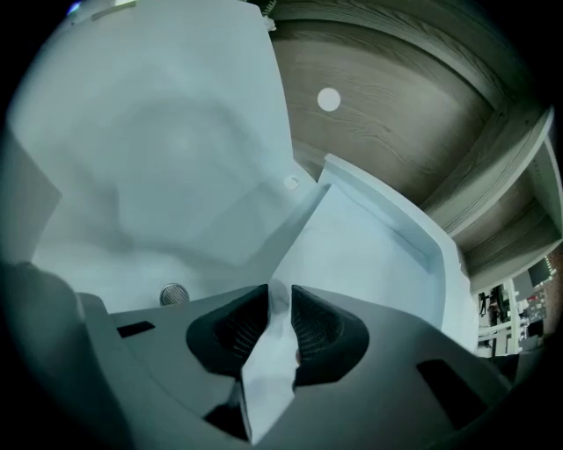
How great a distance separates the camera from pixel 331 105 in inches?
8.38

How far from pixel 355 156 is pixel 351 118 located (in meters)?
0.09

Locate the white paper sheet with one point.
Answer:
[271,362]

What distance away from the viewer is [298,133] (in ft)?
0.97

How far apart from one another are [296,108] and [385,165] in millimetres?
239

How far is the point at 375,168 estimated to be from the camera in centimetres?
25.1

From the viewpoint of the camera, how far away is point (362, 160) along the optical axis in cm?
25.6

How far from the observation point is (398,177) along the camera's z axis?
228mm

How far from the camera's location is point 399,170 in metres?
0.22

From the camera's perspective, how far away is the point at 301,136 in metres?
0.30

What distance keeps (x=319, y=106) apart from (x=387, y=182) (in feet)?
0.74

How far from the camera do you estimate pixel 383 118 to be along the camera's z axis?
17.6cm

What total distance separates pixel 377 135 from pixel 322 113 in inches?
4.94

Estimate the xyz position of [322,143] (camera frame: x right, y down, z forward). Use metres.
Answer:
(0.097, -0.187, 0.283)

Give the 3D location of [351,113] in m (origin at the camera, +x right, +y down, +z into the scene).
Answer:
(0.140, -0.218, 0.205)
